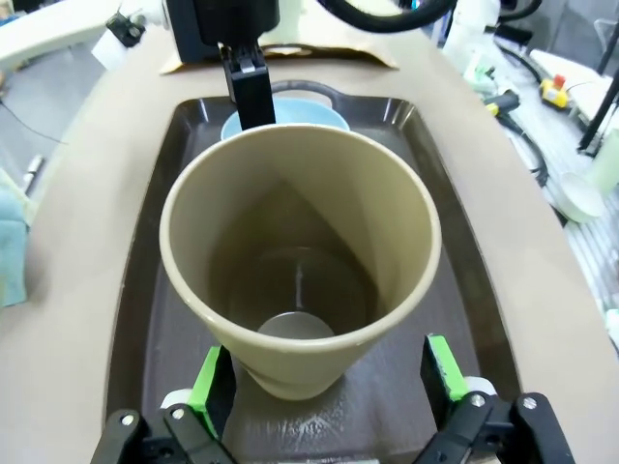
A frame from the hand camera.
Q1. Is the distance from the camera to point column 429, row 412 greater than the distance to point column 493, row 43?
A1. No

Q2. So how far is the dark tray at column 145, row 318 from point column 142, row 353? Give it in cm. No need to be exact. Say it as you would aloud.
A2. Three centimetres

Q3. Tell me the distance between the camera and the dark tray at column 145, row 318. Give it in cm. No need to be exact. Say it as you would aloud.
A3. Twenty-four centimetres

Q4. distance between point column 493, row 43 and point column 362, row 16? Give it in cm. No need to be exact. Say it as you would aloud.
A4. Seventy-two centimetres

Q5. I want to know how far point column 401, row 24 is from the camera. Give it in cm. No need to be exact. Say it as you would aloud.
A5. Twenty-five centimetres

